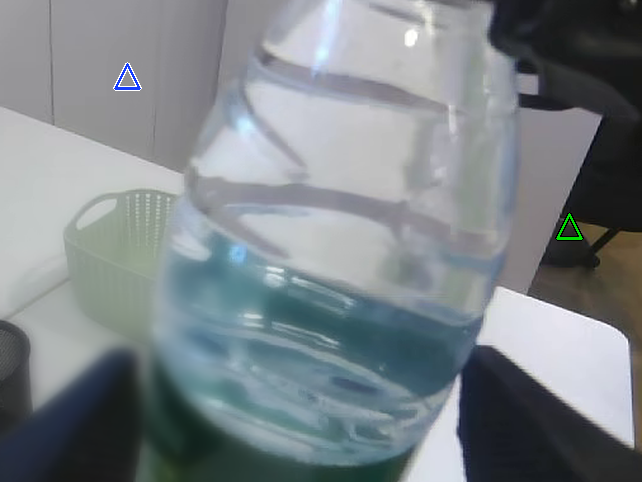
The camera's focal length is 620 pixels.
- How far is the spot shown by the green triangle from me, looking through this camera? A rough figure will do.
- about 266 centimeters
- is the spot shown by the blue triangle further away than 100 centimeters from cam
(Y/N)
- Y
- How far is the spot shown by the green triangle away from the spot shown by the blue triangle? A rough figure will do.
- about 190 centimeters
